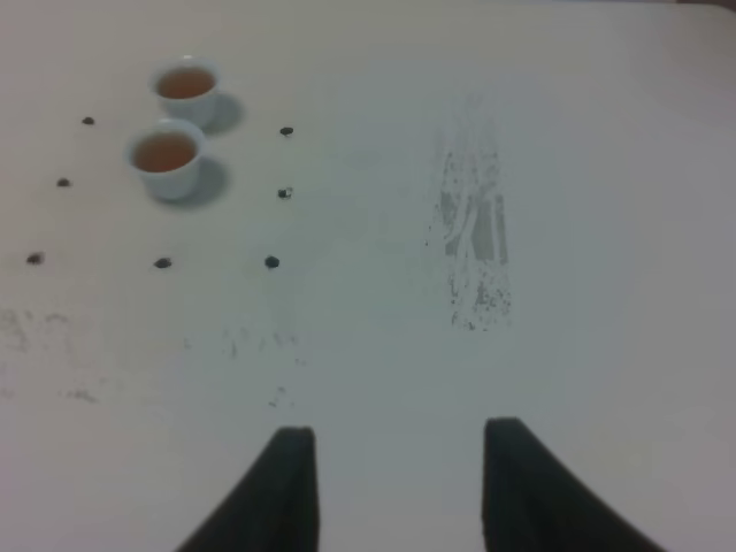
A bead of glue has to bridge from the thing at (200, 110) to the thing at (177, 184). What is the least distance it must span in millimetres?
28
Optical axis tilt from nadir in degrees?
38
